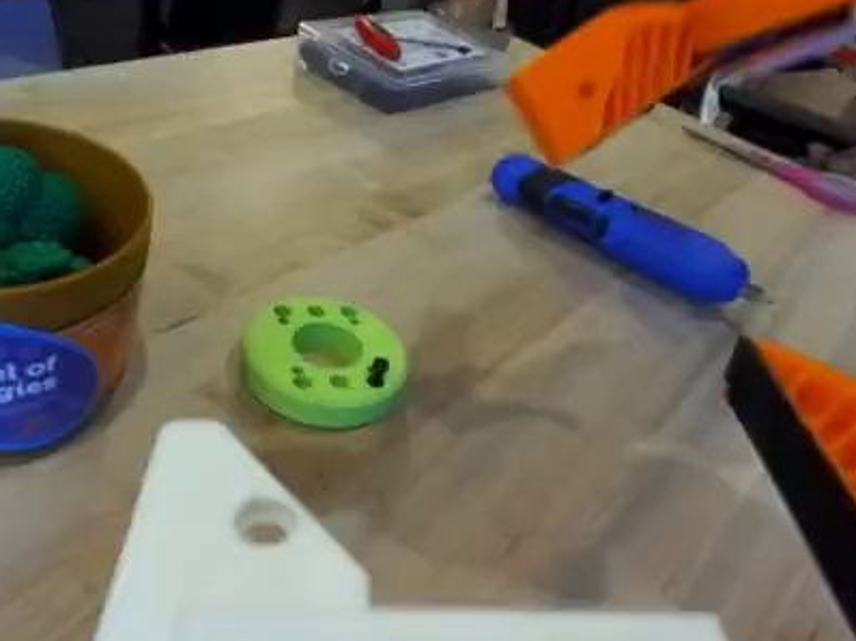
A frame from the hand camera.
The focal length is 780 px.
Q1. Does the blue screwdriver measure less than 30 mm from side to side? Yes or no?
A1. No.

Q2. Before I go further, how long is the blue screwdriver (millimeters)? Number only.
A2. 230

